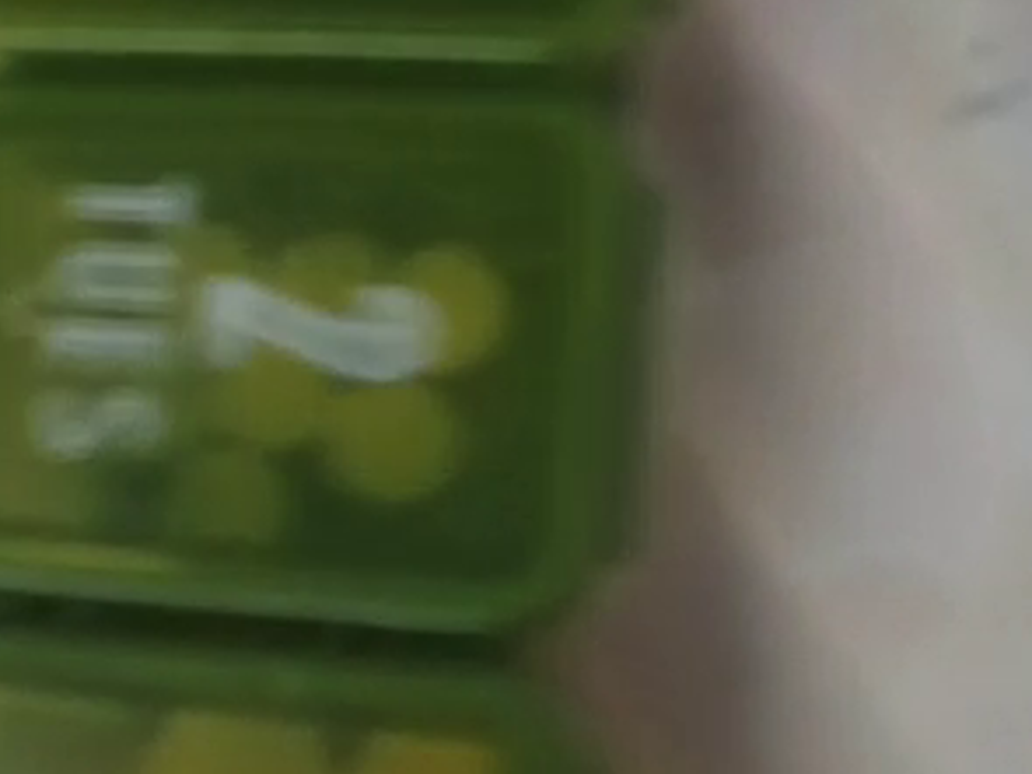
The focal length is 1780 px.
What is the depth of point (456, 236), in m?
0.09
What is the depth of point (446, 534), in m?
0.09
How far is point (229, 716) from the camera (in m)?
0.09
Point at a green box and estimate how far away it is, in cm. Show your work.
Pixel: (281, 348)
Endpoints: (234, 610), (269, 89)
Size in the image = √((269 − 234)² + (610 − 89)²) = 522 px
Actual size ≈ 2.7 cm
Distance from the camera = focal length × actual size ÷ size in the image = 1780 × 2.7 ÷ 522 = 9.2 cm
